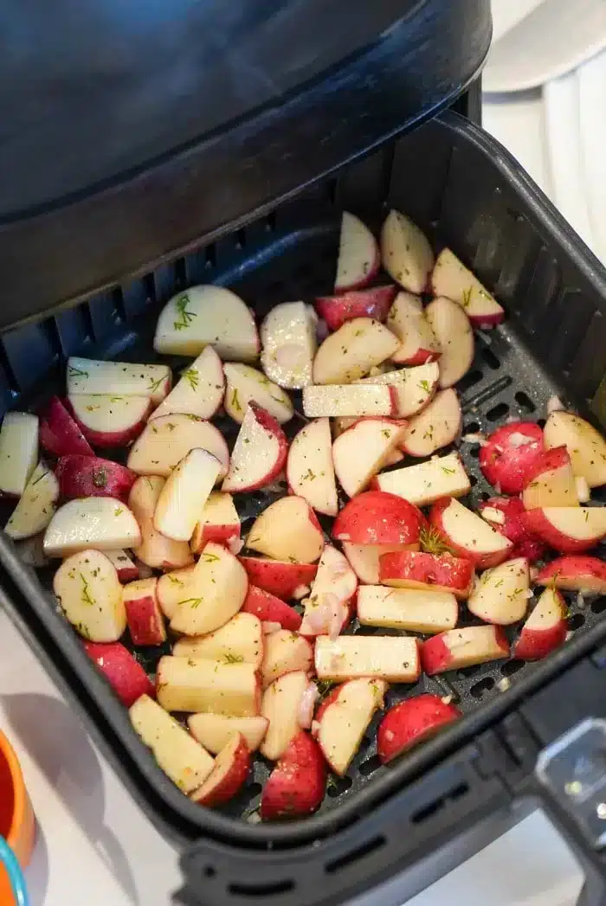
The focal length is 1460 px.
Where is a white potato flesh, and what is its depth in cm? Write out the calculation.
Location: (208, 324)
Opposite edges: (157, 319), (256, 330)
Apparent span = √((256 - 157)² + (330 - 319)²) = 100 px
Real span ≈ 4.4 cm
Depth = focal length × real span / apparent span = 1460 × 4.4 / 100 = 64.2 cm
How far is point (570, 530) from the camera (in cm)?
60.0
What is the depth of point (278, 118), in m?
0.524
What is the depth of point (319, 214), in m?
0.680
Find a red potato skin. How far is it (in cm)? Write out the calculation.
Location: (295, 781)
Opposite edges: (277, 818), (314, 739)
Apparent span = √((314 - 277)² + (818 - 739)²) = 87 px
Real span ≈ 3.3 cm
Depth = focal length × real span / apparent span = 1460 × 3.3 / 87 = 55.4 cm
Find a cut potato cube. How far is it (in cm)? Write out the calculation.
Location: (209, 687)
Opposite edges: (157, 679), (260, 693)
Apparent span = √((260 - 157)² + (693 - 679)²) = 104 px
Real span ≈ 4.0 cm
Depth = focal length × real span / apparent span = 1460 × 4.0 / 104 = 56.2 cm
